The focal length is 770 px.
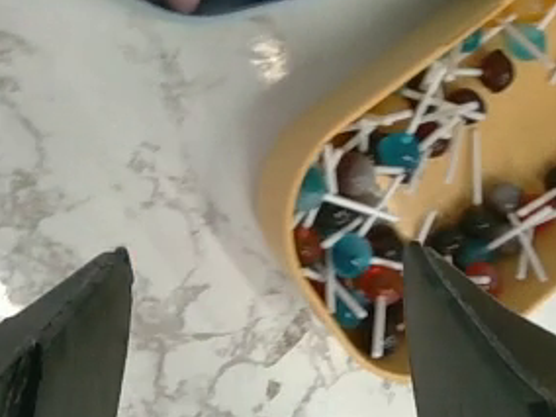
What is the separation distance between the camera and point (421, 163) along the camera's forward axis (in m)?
0.271

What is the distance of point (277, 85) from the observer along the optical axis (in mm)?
275

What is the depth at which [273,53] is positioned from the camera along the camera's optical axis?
0.893 feet

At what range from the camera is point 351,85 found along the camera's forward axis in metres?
0.269

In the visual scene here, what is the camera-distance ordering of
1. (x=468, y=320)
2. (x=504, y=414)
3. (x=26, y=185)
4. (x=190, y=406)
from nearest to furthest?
(x=504, y=414) < (x=468, y=320) < (x=26, y=185) < (x=190, y=406)

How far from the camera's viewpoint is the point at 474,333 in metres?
0.100

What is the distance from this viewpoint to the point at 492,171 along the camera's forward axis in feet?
1.000

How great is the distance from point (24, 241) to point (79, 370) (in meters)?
0.161

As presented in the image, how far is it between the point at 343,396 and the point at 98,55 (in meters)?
0.165

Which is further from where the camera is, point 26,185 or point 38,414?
point 26,185

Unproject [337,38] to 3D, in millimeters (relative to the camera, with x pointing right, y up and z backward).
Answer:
(22, 62, -278)

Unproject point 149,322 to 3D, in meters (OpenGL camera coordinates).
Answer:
(-0.046, -0.041, -0.281)

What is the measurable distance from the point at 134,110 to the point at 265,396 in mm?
122

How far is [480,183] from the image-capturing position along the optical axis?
11.75 inches

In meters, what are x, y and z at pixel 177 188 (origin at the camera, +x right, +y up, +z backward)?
(-0.036, 0.007, -0.273)

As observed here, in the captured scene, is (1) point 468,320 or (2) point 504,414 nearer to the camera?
(2) point 504,414

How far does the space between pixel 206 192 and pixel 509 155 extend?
0.402ft

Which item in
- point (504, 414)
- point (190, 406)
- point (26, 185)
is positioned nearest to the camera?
point (504, 414)

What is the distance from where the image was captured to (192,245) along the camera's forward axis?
27.9 cm

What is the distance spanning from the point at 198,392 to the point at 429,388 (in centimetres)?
18.2

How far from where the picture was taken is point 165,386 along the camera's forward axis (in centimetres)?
28.9

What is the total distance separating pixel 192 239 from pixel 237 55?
68 mm

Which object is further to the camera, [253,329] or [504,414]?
[253,329]
